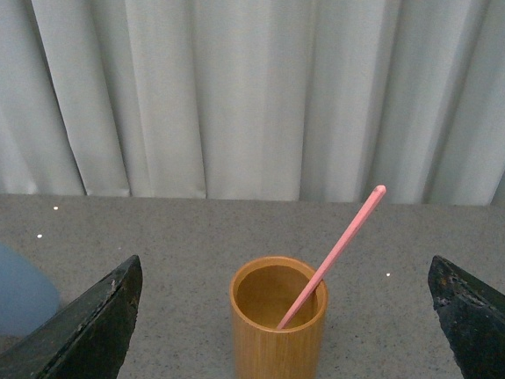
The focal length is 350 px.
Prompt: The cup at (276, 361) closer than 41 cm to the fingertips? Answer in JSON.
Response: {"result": true}

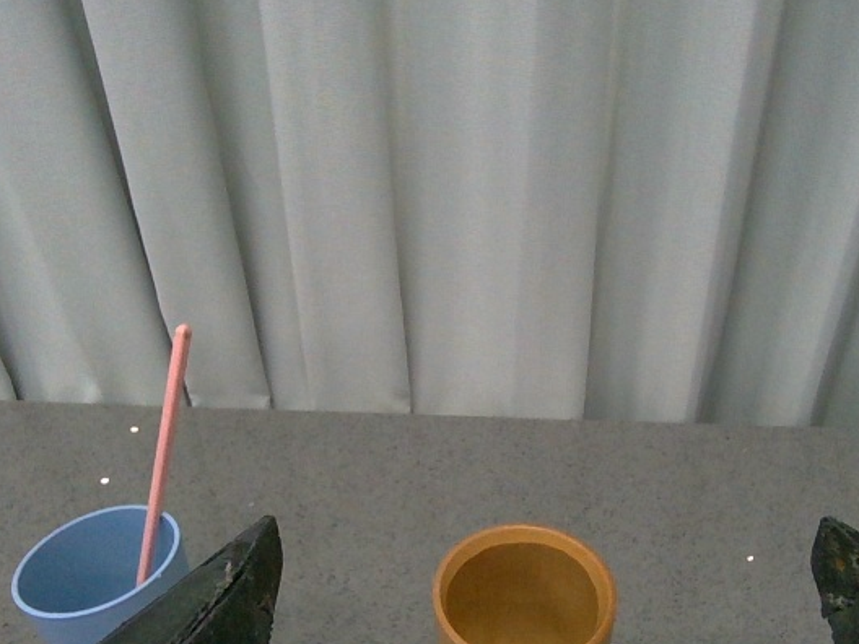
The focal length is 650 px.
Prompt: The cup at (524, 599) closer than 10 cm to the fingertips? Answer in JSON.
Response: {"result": false}

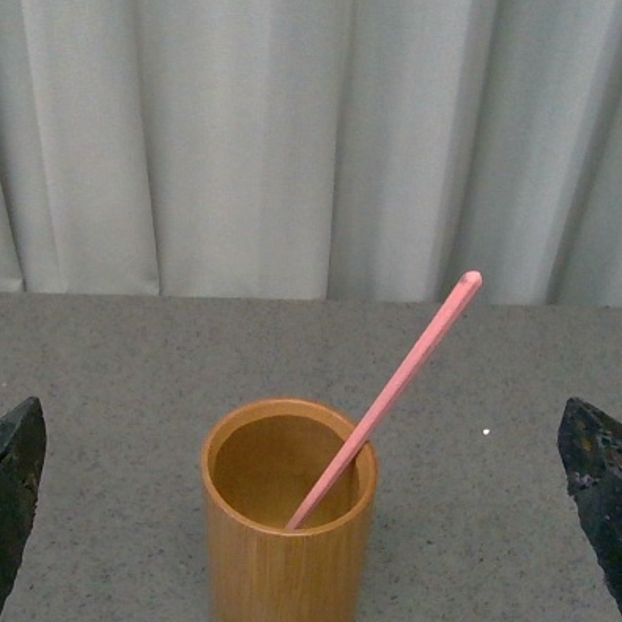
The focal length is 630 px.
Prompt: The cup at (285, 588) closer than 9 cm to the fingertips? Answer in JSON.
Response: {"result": false}

